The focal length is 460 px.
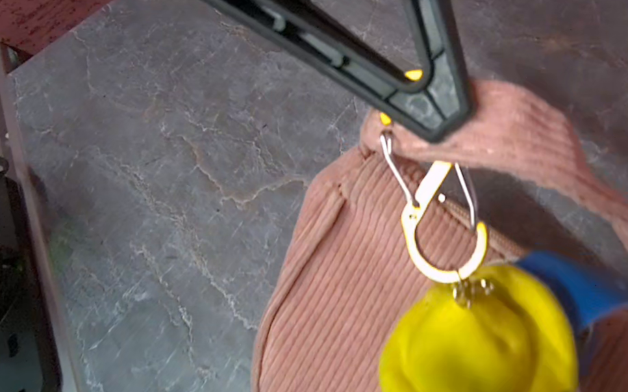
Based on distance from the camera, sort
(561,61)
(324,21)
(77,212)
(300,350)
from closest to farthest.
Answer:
(324,21)
(300,350)
(561,61)
(77,212)

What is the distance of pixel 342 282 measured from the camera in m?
0.244

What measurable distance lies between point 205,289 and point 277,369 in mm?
91

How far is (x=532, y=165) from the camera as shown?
108mm

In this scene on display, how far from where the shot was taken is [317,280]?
9.88 inches

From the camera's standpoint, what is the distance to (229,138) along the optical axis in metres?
0.374

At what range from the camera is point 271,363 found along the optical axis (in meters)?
0.253

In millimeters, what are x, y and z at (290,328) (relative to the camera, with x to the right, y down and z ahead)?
(-9, 62, 252)

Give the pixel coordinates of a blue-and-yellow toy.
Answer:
(473, 367)

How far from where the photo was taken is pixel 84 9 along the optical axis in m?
0.604

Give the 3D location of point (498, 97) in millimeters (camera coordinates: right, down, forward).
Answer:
(48, -24, 110)

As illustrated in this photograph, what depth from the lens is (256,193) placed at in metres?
0.338

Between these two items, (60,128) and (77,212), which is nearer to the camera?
(77,212)

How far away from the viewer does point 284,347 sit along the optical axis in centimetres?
25.1

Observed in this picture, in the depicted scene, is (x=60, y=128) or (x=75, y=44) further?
(x=75, y=44)

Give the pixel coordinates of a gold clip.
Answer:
(441,225)

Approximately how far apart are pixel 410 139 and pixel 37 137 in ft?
1.446

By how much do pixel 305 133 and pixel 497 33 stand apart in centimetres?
15.4

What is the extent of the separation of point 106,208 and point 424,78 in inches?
13.33
